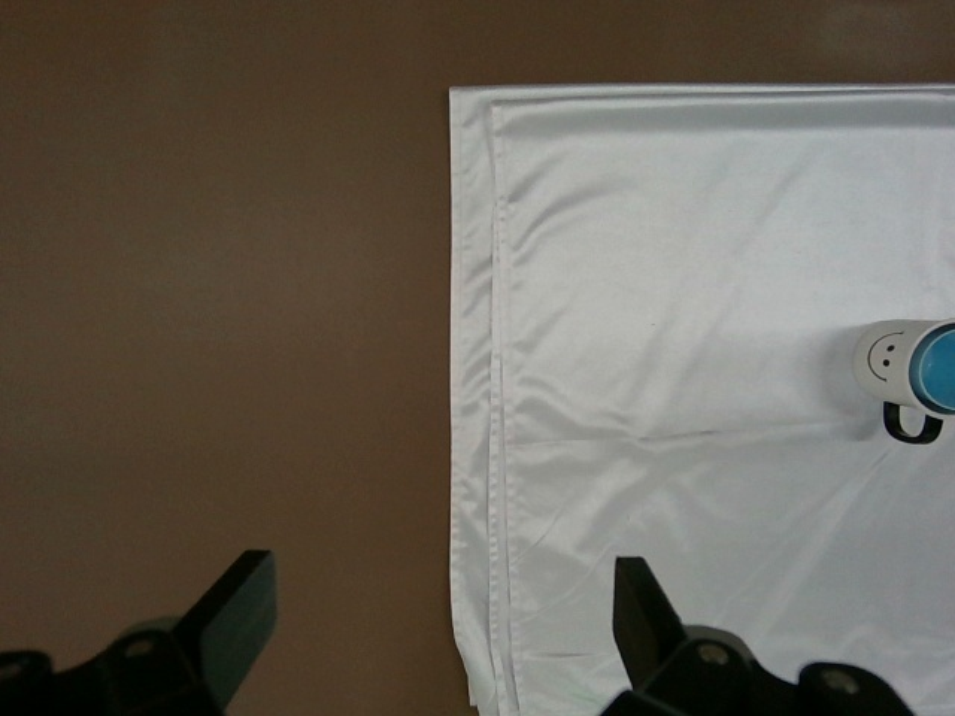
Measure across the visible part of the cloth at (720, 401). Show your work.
Real span ≈ 45.6 cm
Edge pixels: (452, 401), (873, 401)
Apparent span = 873 - 452 = 421 px
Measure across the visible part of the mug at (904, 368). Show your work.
Real span ≈ 12.5 cm
Edge pixels: (904, 321), (904, 442)
Apparent span = 442 - 321 = 121 px
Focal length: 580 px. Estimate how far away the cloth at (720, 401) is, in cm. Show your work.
Distance = focal length * real span / apparent span = 580 * 45.6 / 421 = 62.8 cm
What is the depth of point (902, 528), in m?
0.64
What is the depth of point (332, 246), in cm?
60.8
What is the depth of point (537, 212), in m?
0.60
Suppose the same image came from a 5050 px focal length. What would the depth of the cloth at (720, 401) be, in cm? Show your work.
Distance = focal length * real span / apparent span = 5050 * 45.6 / 421 = 547.0 cm
